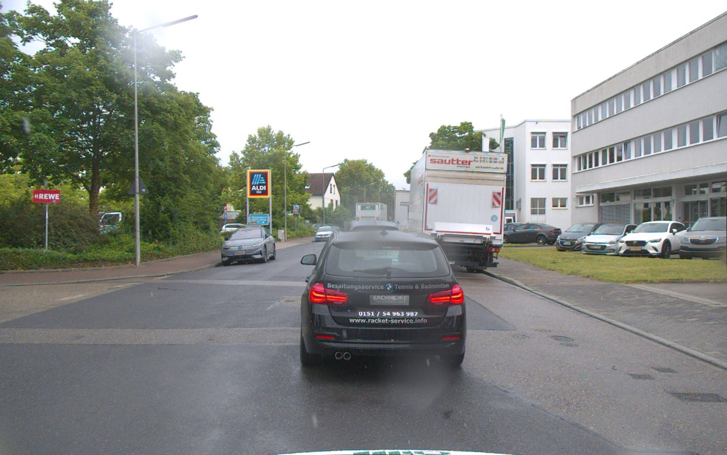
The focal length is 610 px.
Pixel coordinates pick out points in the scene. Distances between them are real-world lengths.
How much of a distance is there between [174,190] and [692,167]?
2786 cm

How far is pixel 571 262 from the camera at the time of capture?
21.9 metres

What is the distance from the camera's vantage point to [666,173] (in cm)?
3673

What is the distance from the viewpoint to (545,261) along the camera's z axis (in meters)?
22.8

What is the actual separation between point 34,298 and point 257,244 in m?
13.1

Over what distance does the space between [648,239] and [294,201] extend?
155ft

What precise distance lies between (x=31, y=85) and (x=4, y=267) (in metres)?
6.87

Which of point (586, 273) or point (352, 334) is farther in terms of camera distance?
point (586, 273)

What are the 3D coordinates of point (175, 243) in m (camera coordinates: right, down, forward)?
(-8.95, 0.86, 28.23)

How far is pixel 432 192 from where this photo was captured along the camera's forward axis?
19.0 meters

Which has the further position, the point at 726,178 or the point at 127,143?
the point at 726,178

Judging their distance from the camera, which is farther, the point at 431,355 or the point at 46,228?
the point at 46,228

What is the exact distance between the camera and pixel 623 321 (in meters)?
10.5

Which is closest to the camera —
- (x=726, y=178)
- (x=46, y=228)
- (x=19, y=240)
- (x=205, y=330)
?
(x=205, y=330)

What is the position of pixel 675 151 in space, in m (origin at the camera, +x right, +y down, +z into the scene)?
(19.64, -4.45, 39.24)

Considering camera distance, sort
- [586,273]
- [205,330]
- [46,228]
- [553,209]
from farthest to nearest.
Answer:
[553,209], [46,228], [586,273], [205,330]

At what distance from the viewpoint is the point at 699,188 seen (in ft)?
124

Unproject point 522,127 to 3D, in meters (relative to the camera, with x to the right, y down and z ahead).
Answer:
(18.10, -10.81, 72.11)

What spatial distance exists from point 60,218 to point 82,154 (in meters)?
6.34

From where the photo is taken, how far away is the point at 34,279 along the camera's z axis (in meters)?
18.5

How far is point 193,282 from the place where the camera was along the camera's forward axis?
1682cm

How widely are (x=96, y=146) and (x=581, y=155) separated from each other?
43088 mm

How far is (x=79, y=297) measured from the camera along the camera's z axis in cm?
1334
